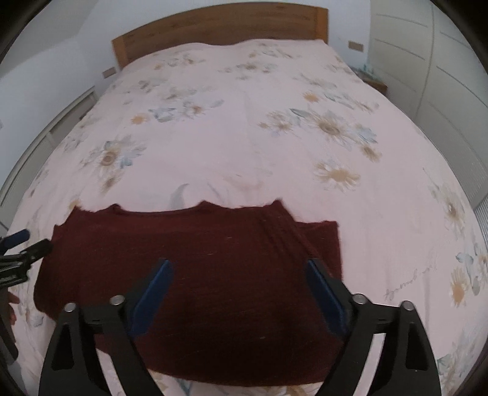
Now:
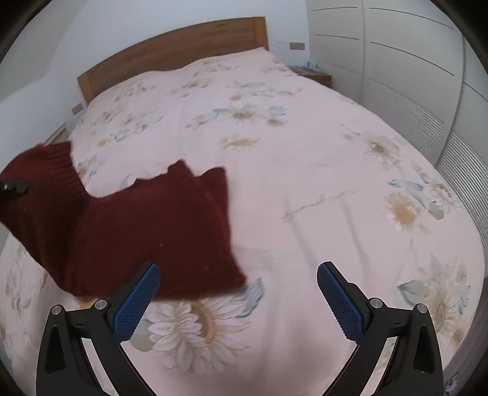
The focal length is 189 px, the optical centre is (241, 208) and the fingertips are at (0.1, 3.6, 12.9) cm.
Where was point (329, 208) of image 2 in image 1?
[418, 285]
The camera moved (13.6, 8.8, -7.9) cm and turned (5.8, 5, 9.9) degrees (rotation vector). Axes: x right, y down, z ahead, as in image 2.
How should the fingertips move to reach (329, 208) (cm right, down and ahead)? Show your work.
Same point in image 1: (418, 285)
Lens distortion: too large to triangulate
Depth ≈ 25.5 cm
Right of the camera ≈ 12.9 cm
Down from the camera ≈ 0.1 cm
Offset = (right, down, depth) − fingertips = (12.9, 0.1, 25.5) − (0.1, 3.6, 12.9) = (12.8, -3.5, 12.6) cm
Between the fingers? no
